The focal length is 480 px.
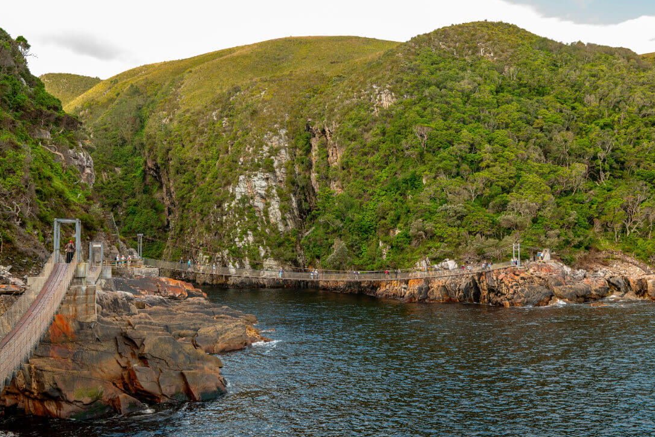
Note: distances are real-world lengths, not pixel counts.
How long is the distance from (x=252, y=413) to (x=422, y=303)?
1428 inches

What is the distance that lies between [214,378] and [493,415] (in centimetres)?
1392

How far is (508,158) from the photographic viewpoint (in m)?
69.2

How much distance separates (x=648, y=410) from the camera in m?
21.9

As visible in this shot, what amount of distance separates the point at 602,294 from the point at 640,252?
31.3ft

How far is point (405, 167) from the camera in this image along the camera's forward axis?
247 ft

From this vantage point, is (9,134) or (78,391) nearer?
(78,391)

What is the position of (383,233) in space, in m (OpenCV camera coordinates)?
(8.22, 2.20, 69.12)

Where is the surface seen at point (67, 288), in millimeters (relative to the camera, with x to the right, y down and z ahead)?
(-13483, 3607, 25014)

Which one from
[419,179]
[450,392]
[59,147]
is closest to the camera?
[450,392]

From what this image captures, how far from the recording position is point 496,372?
90.8 ft

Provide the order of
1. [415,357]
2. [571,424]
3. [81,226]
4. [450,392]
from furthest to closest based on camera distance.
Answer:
[81,226]
[415,357]
[450,392]
[571,424]

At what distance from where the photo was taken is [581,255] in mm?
57893

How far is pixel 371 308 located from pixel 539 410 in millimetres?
30129

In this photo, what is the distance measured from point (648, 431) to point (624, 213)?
4833 cm

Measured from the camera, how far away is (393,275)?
6068 centimetres

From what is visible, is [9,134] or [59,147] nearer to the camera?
[9,134]

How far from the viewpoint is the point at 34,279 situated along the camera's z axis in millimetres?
23463

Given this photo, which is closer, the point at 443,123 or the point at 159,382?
the point at 159,382

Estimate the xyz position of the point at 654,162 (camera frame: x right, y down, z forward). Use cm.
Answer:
(4621, -793, 6666)

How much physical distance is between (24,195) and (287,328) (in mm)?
24119

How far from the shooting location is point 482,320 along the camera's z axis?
42.5 metres

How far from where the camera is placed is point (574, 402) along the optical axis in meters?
22.9
